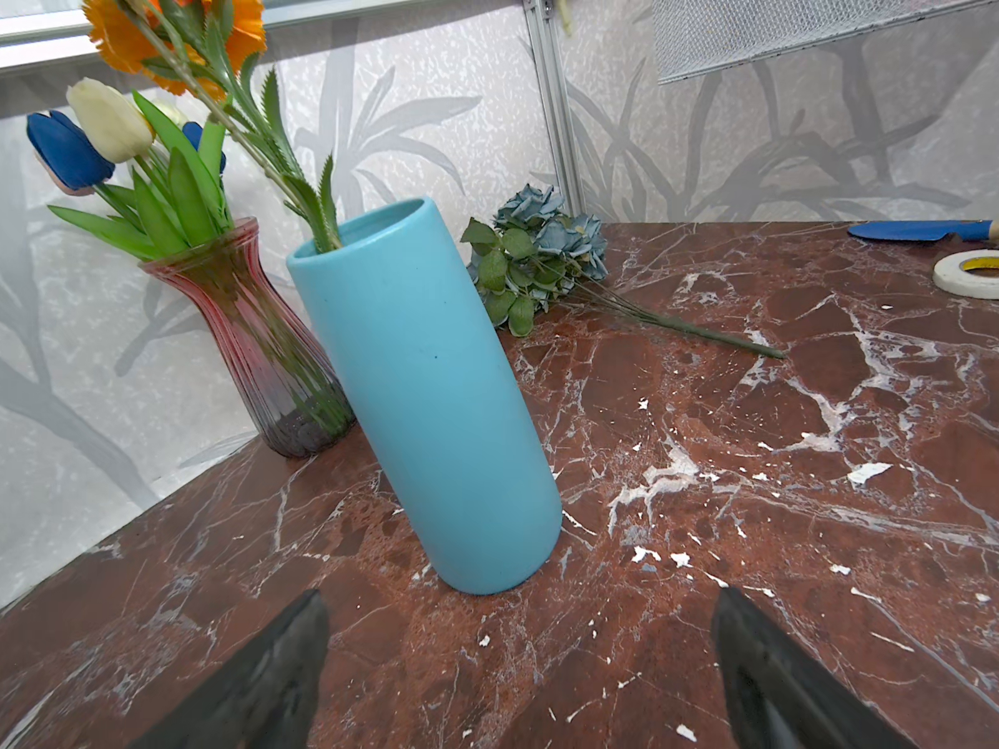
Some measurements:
Would shifting the gripper to the left, as the camera sees it, shrink its sideways misalignment with the orange marigold?
A: no B: yes
B
Which half of the photo could you skip when looking for the orange marigold, left or right?
A: left B: right
B
